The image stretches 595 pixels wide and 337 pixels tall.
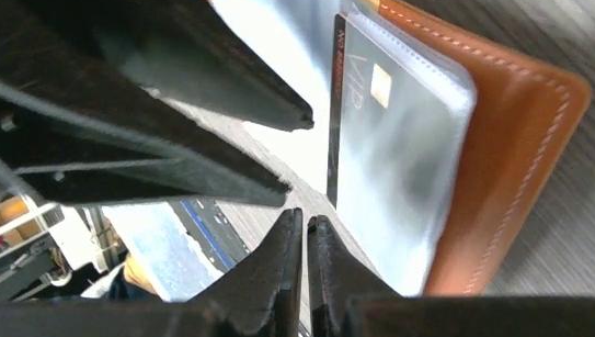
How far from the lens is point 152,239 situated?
0.629m

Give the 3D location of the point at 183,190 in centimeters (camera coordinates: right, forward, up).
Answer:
(-3.7, 15.7, -0.7)

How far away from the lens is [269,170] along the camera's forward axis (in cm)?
14.5

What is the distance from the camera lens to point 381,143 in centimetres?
14.5

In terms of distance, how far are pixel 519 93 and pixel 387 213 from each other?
6.6 centimetres

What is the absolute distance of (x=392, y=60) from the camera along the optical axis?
0.415 feet

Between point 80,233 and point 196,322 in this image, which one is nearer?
point 196,322

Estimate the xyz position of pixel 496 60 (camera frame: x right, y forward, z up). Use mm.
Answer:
(45, 105, 24)

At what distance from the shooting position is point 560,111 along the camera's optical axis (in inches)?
3.90

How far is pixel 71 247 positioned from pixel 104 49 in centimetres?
102.1

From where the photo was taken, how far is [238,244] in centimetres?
37.3

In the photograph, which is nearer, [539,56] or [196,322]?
[196,322]

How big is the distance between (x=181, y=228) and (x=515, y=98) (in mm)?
405

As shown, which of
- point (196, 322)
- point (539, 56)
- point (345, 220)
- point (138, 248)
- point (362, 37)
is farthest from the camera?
point (138, 248)

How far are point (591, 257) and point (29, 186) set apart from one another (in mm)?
163

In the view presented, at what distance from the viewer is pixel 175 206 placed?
45.2cm

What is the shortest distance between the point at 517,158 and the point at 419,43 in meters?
0.038

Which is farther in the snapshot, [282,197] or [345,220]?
[345,220]

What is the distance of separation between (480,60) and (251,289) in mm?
72

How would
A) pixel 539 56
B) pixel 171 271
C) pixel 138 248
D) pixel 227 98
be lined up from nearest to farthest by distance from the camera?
pixel 539 56 → pixel 227 98 → pixel 171 271 → pixel 138 248

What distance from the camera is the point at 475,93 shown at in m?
0.109

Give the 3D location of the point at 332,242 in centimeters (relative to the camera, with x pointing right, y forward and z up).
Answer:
(0.9, 11.5, -1.8)

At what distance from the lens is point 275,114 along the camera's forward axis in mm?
162
